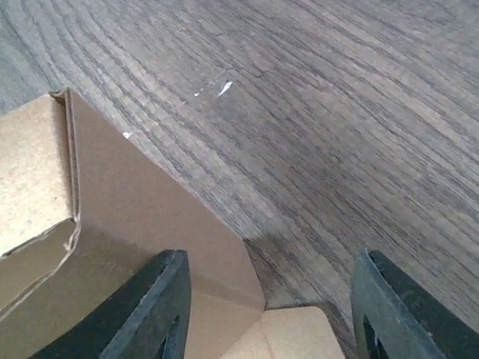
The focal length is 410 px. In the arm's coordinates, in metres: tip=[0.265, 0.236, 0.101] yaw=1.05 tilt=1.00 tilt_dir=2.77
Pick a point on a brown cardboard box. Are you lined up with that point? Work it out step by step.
Brown cardboard box: at (48, 210)
Going straight down, the gripper lands at: (315, 318)
Offset right in the image ≈ -0.028 m
Offset up in the image ≈ 0.003 m
Image right, in the arm's axes = (cos(yaw), sin(yaw)) = (cos(1.05), sin(1.05)) = (0.498, 0.867)
Image up, in the arm's axes = (-sin(yaw), cos(yaw)) = (-0.867, 0.498)
Move = offset right × image right + offset up × image up = -0.028 × (0.498, 0.867) + 0.003 × (-0.867, 0.498) = (-0.017, -0.023) m
Goal = tip + move = (0.265, 0.236) + (-0.017, -0.023) = (0.248, 0.213) m
Length of the move = √((-0.017)² + (-0.023)²) = 0.029 m
Lined up (within 0.02 m)? 0.029 ≥ 0.02, so no
